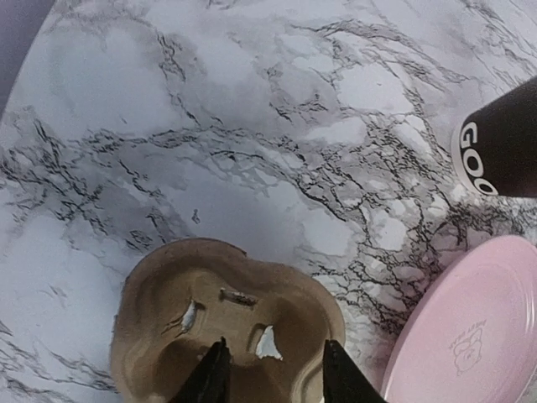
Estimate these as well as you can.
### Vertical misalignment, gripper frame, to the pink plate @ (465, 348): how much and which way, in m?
down 0.090

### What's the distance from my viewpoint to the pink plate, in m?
0.174

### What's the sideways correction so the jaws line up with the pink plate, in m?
right 0.154

